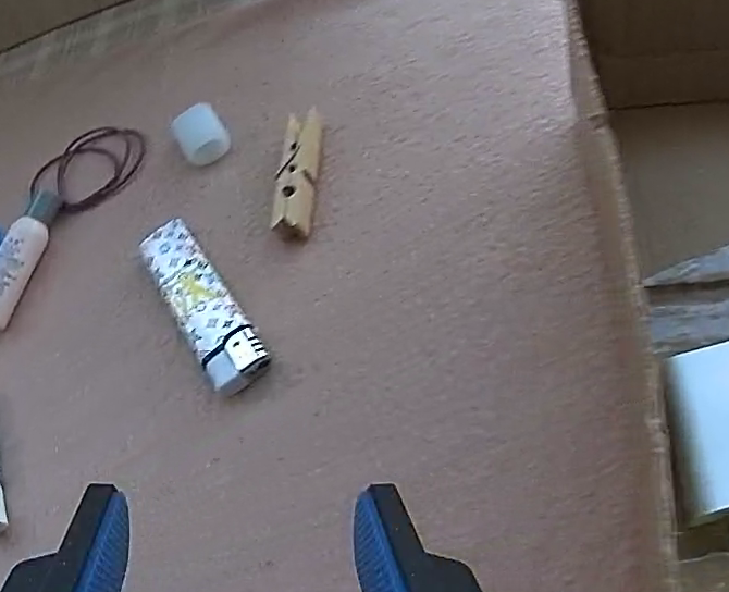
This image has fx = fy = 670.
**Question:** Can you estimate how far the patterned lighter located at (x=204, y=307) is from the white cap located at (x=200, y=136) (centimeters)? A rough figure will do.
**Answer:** Around 8 centimeters.

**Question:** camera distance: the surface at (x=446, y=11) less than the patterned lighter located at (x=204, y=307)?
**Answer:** no

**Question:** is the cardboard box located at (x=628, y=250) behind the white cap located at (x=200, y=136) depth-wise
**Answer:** no

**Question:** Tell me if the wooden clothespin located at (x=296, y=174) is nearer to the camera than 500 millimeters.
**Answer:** yes

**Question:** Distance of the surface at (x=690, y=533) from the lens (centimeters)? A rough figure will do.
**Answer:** The surface at (x=690, y=533) sits about 16 centimeters away.

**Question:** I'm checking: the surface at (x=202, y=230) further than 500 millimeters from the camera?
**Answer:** no

